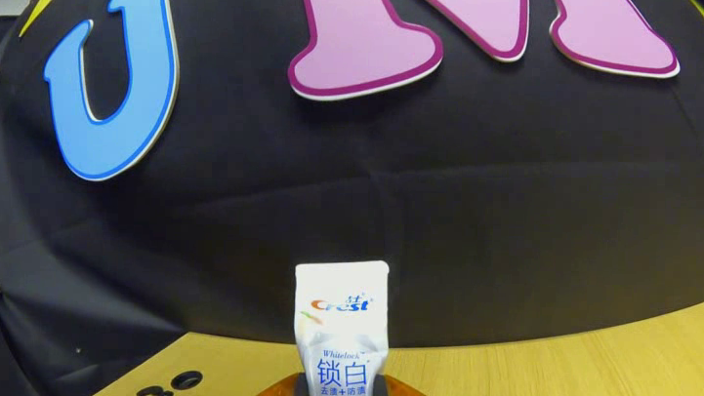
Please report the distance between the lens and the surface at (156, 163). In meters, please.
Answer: 0.299 meters
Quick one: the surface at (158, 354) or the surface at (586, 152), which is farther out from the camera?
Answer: the surface at (158, 354)
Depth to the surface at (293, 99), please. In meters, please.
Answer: 0.249 meters
